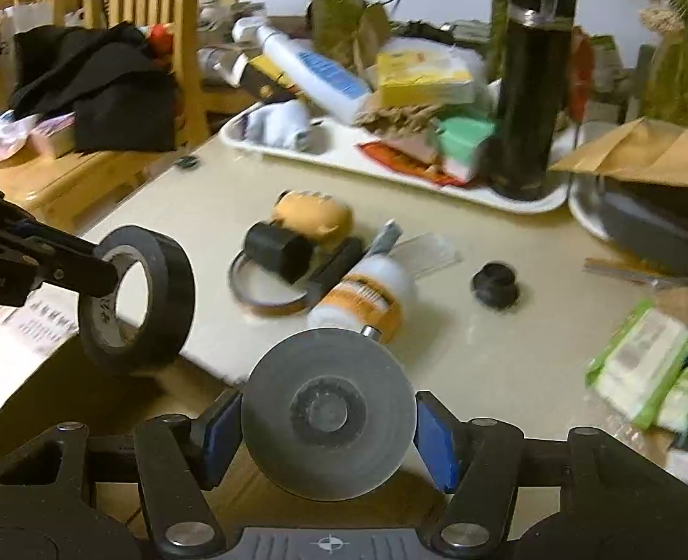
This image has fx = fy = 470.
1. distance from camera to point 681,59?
Roughly 15.8in from the viewpoint.
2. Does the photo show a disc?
yes
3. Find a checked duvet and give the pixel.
No checked duvet in view, so I can't say.
